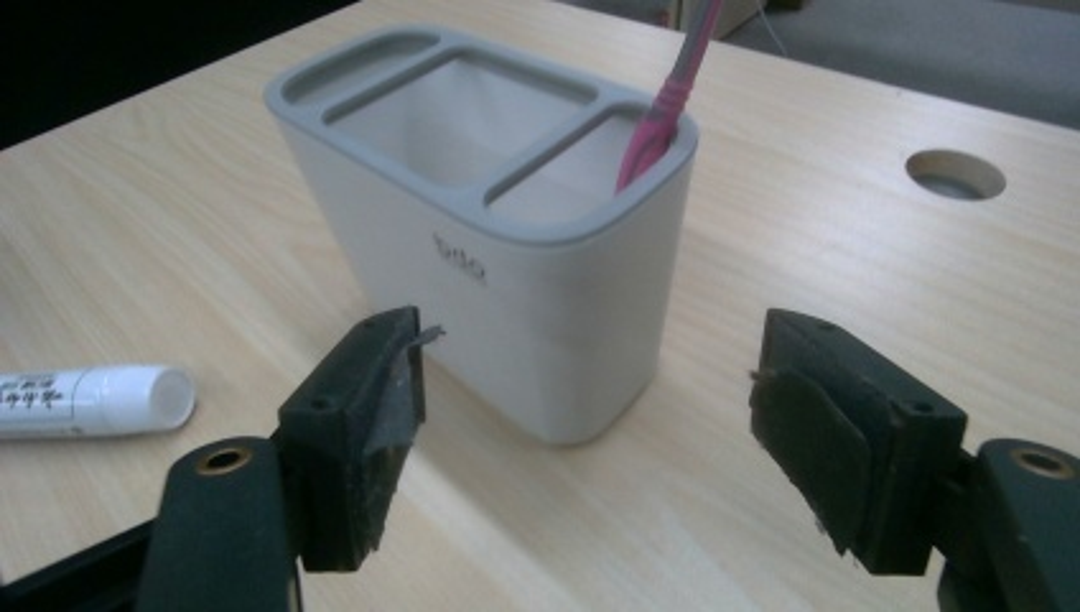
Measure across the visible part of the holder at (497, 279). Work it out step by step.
Actual span ≈ 14.0 cm
Edge pixels: (300, 168), (668, 291)
Span in the image = √((668 - 300)² + (291 - 168)²) = 388 px
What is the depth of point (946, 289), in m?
0.262
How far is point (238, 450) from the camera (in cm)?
6.6
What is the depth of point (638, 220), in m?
0.145
